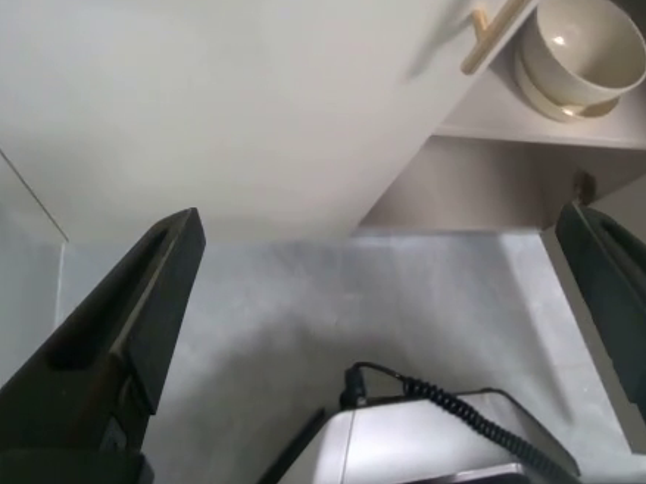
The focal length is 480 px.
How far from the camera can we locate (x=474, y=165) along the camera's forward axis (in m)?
0.81

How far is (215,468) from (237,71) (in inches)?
22.67

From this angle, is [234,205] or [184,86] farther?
[234,205]

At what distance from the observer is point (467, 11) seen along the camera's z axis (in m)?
0.29

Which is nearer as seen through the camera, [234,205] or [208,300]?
[234,205]

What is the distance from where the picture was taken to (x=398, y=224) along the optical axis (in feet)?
2.41

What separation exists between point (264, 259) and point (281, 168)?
346mm

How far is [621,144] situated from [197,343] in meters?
0.63

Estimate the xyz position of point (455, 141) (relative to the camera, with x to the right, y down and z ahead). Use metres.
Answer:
(0.226, -0.170, 0.815)

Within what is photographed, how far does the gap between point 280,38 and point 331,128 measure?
11.9cm

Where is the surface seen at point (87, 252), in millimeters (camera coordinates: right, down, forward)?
(-347, 15, 733)

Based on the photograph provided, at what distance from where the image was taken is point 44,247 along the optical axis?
0.64m

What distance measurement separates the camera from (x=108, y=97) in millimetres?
343

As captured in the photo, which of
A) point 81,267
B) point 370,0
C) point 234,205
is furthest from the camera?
point 81,267

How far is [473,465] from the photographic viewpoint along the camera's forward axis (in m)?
0.55

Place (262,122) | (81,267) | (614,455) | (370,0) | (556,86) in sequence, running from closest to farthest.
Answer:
(370,0), (262,122), (556,86), (81,267), (614,455)

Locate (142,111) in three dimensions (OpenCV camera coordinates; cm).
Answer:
(-13.2, -9.6, 36.1)

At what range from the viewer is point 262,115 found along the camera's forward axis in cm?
38.1

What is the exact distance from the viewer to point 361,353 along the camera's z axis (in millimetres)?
794

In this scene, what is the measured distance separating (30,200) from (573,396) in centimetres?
89.9

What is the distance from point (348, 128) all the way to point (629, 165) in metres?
0.46

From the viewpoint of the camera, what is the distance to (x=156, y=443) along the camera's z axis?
2.246 feet

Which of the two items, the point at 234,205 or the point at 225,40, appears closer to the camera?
the point at 225,40
